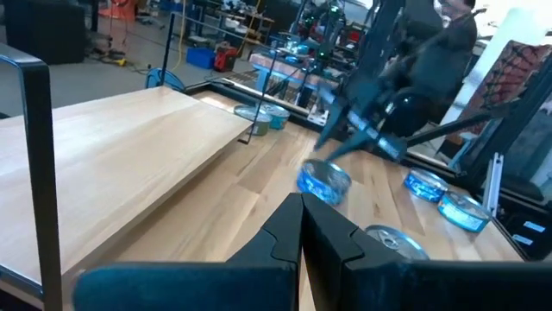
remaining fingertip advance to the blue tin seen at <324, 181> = 29.1 centimeters
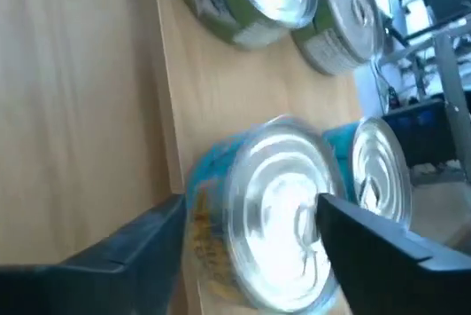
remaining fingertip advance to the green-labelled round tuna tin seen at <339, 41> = 11.1 centimeters
